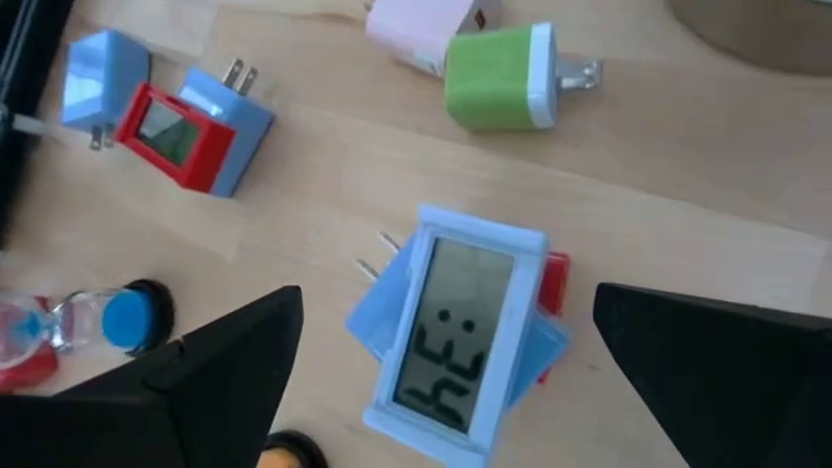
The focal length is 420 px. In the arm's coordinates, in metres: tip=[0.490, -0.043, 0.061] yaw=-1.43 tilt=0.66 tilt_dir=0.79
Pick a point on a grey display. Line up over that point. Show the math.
Grey display: at (458, 333)
Where the gripper would land: (458, 304)
Offset right in the picture ≈ 0.000 m
Offset up in the picture ≈ -0.007 m
Picture right, in the arm's axes = (cos(yaw), sin(yaw)) = (cos(-1.43), sin(-1.43)) = (0.140, -0.990)
Picture up, in the arm's axes = (-sin(yaw), cos(yaw)) = (0.990, 0.140)
Move = offset right * picture right + offset up * picture up = 0.000 * (0.140, -0.990) + (-0.007) * (0.990, 0.140) = (-0.007, -0.001) m
New position = tip + move = (0.490, -0.043) + (-0.007, -0.001) = (0.483, -0.044) m
Length of the move = sqrt((-0.007)^2 + (-0.001)^2) = 0.007 m
Lined up to begin with (within 0.02 m)? 0.007 < 0.02, so yes
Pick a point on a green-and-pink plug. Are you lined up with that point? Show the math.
Green-and-pink plug: at (501, 70)
Where the gripper would land: (458, 304)
Offset right in the picture ≈ 0.006 m
Offset up in the picture ≈ 0.083 m
Picture right, in the arm's axes = (cos(yaw), sin(yaw)) = (cos(-1.43), sin(-1.43)) = (0.140, -0.990)
Picture up, in the arm's axes = (-sin(yaw), cos(yaw)) = (0.990, 0.140)
Move = offset right * picture right + offset up * picture up = 0.006 * (0.140, -0.990) + 0.083 * (0.990, 0.140) = (0.083, 0.006) m
New position = tip + move = (0.490, -0.043) + (0.083, 0.006) = (0.573, -0.037) m
Length of the move = sqrt(0.083^2 + 0.006^2) = 0.083 m
Lined up (within 0.02 m)? 0.083 >= 0.02, so no
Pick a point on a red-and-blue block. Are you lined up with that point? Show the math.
Red-and-blue block: at (169, 124)
Where the gripper would land: (458, 304)
Offset right in the picture ≈ -0.157 m
Offset up in the picture ≈ 0.086 m
Picture right, in the arm's axes = (cos(yaw), sin(yaw)) = (cos(-1.43), sin(-1.43)) = (0.140, -0.990)
Picture up, in the arm's axes = (-sin(yaw), cos(yaw)) = (0.990, 0.140)
Move = offset right * picture right + offset up * picture up = -0.157 * (0.140, -0.990) + 0.086 * (0.990, 0.140) = (0.063, 0.167) m
New position = tip + move = (0.490, -0.043) + (0.063, 0.167) = (0.553, 0.124) m
Length of the move = sqrt(0.063^2 + 0.167^2) = 0.178 m
Lined up (within 0.02 m)? 0.178 >= 0.02, so no
